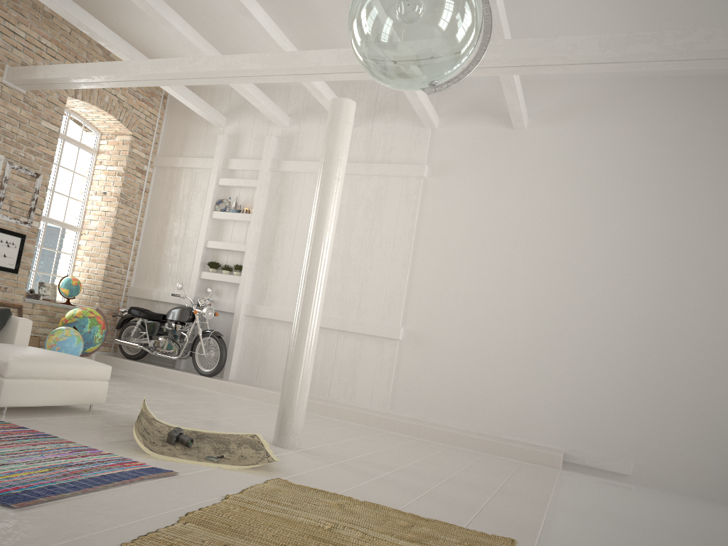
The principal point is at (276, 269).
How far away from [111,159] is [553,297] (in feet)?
22.7

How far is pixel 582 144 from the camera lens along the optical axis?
25.9 ft

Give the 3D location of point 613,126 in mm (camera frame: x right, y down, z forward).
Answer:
(4128, -1761, 7775)

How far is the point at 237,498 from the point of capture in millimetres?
3453

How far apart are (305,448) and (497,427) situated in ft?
10.9

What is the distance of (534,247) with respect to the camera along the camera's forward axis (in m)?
7.93

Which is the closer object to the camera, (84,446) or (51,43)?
(84,446)

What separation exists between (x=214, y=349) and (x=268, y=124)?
142 inches

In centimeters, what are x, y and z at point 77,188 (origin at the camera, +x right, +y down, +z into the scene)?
(-321, -130, 1019)

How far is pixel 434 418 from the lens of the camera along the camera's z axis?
8.11 m

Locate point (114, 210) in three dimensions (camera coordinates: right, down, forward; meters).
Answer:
(-2.58, -0.94, 10.07)

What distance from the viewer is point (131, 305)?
10495mm

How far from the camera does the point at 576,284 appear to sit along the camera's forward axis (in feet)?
25.1

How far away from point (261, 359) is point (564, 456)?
415cm

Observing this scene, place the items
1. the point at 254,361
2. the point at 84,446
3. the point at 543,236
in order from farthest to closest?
the point at 254,361
the point at 543,236
the point at 84,446

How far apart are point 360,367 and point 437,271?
166cm

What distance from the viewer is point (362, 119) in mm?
9241

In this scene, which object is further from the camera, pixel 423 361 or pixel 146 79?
pixel 423 361

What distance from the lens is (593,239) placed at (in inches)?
301

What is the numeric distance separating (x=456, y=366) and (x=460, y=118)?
132 inches

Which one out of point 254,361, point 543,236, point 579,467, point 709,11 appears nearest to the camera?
point 709,11

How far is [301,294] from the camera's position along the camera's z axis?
217 inches

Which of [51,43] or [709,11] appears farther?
[51,43]
